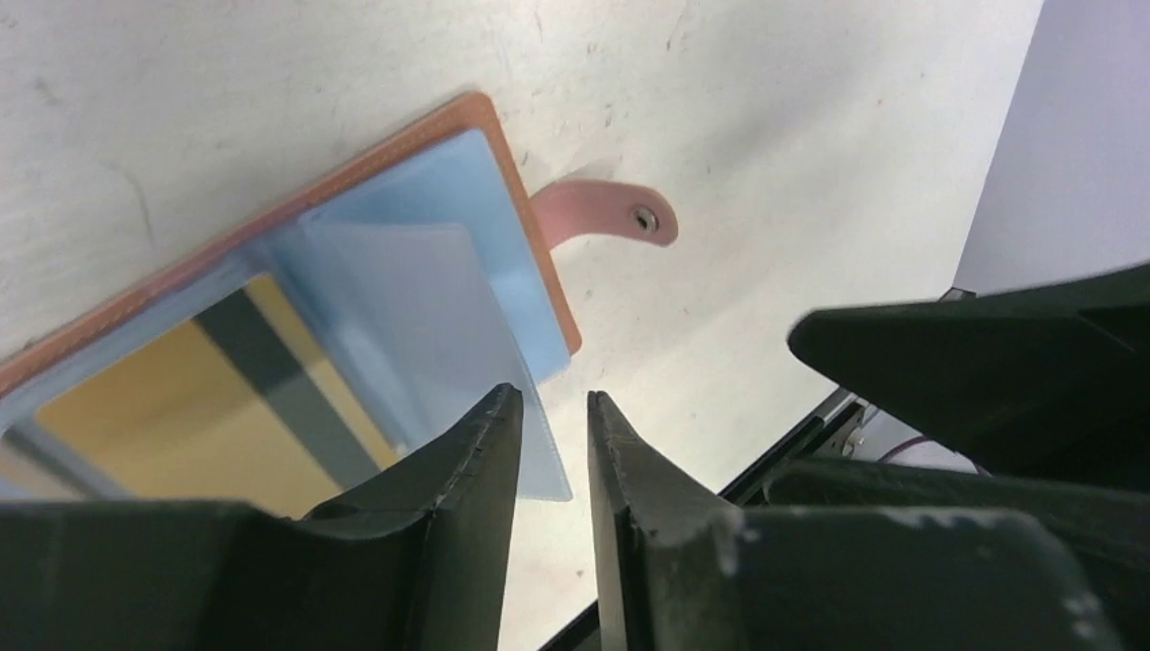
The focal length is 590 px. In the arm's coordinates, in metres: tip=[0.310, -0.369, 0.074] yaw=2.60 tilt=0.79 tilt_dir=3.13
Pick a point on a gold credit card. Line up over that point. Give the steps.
Gold credit card: pixel (221, 417)
Going straight down, the gripper lands at: (449, 325)
Error right in the image ≈ -0.067 m
Error up in the image ≈ -0.004 m
Image right, in the arm's axes = (cos(yaw), sin(yaw)) = (cos(2.60), sin(2.60)) = (-0.857, 0.516)
Image up, in the arm's axes = (-sin(yaw), cos(yaw)) = (-0.516, -0.857)
Move = error right × image right + error up × image up = -0.067 × (-0.857, 0.516) + (-0.004) × (-0.516, -0.857) = (0.059, -0.031) m
New position = tip + move = (0.310, -0.369) + (0.059, -0.031) = (0.369, -0.400) m
Length of the move = √(0.059² + (-0.031)²) = 0.067 m
Already lined up (within 0.02 m)? 0.067 ≥ 0.02, so no
